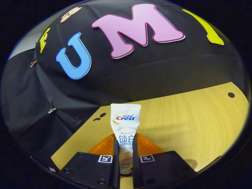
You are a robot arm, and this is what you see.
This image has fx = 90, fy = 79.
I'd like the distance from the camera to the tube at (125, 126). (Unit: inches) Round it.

5

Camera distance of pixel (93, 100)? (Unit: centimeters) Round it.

64

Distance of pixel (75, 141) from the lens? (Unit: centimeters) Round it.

40

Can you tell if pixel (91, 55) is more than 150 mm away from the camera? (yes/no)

Yes

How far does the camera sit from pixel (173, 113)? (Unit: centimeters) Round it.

32

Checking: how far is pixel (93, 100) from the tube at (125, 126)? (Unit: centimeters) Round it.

58

